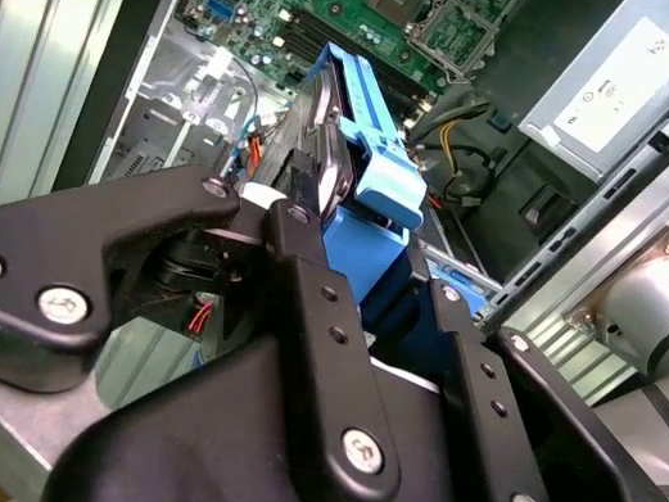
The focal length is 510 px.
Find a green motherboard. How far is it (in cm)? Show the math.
Location: (421, 8)
Opposite edges: (188, 26), (498, 26)
Size in the image = 498 - 188 = 310 px
Actual size ≈ 26.3 cm
Depth = focal length × actual size / size in the image = 510 × 26.3 / 310 = 43.3 cm
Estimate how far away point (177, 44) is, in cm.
45.5
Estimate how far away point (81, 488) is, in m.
0.051
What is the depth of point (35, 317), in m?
0.061
